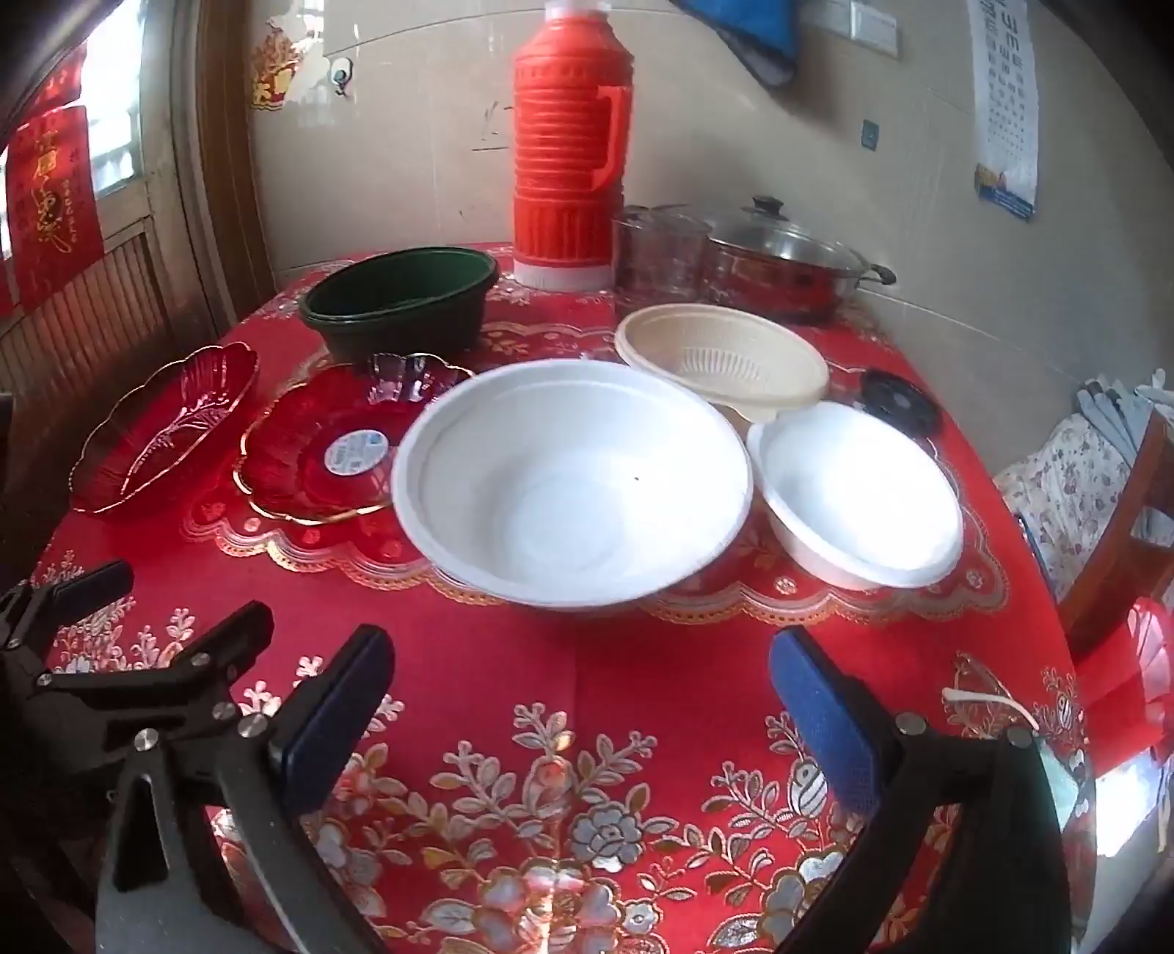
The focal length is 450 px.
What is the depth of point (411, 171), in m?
0.527
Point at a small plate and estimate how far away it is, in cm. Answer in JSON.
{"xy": [315, 459], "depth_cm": 26.1}
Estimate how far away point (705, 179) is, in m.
0.515
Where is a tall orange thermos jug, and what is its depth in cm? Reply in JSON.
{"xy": [548, 130], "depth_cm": 33.2}
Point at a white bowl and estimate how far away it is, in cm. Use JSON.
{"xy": [560, 485], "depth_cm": 25.0}
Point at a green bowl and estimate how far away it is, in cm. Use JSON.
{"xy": [425, 289], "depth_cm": 40.9}
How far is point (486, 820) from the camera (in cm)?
13.7
